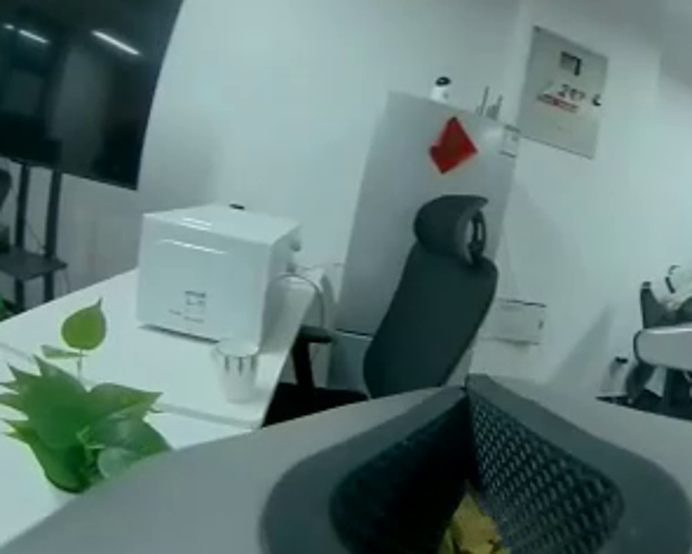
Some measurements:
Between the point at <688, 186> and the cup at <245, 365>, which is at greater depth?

the point at <688, 186>

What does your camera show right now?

I see an office with a white desk holding a leafy green plant, a white box-shaped appliance and a white cup, with a dark office chair beside it and a tall pale cabinet or fridge behind.

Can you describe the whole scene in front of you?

I'm looking at a tilted view of a white-walled office, with part of my gripper, which has dark textured pads, across the bottom. On the left, a white desk holds a green plant, a white cup and a boxy white appliance, with a large dark screen on a stand behind it. Beyond the desk are a dark chair with a headrest, a tall pale fridge-like unit with a red decoration on it, and a poster on the wall.

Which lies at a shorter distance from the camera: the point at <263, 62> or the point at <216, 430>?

the point at <216, 430>

